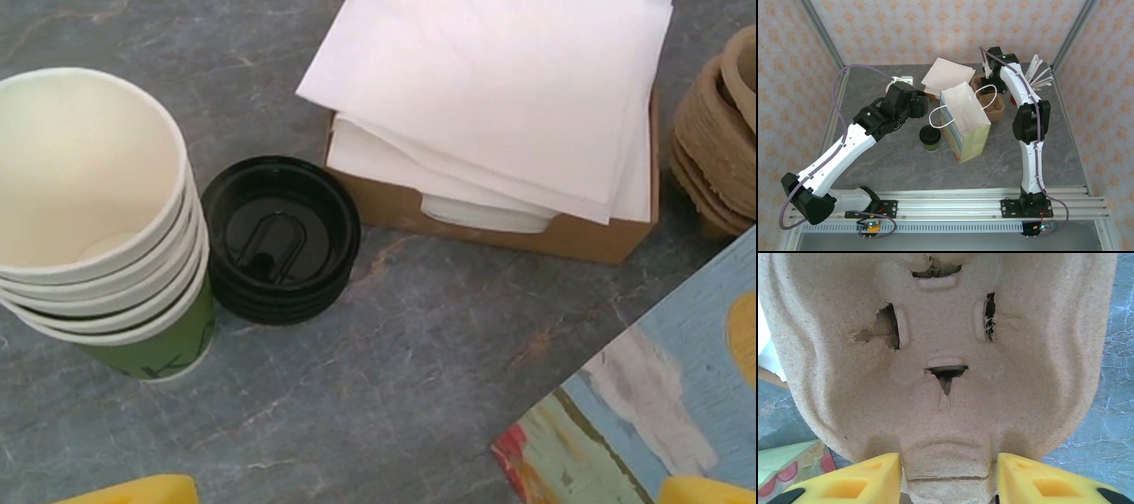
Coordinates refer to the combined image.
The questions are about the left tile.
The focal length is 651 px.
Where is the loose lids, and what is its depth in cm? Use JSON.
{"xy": [281, 233], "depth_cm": 37.4}
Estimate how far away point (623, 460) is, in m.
0.251
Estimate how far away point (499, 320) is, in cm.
41.3
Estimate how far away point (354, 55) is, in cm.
40.8
